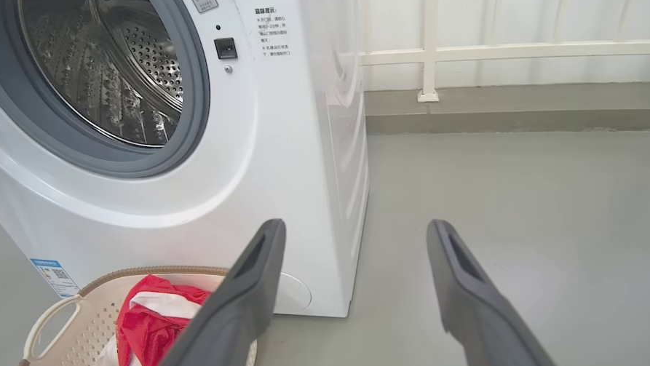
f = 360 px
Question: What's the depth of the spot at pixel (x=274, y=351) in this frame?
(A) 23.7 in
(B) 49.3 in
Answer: (A) 23.7 in

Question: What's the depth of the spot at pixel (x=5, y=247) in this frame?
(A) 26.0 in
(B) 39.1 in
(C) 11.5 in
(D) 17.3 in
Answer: (B) 39.1 in

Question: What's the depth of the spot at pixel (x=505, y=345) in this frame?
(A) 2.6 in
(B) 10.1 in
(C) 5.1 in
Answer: (A) 2.6 in

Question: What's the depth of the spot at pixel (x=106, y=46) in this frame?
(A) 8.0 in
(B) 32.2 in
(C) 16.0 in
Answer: (B) 32.2 in

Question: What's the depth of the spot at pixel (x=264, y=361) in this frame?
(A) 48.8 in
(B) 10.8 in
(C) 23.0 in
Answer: (C) 23.0 in

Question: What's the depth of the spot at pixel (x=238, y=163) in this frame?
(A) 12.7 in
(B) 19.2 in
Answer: (B) 19.2 in

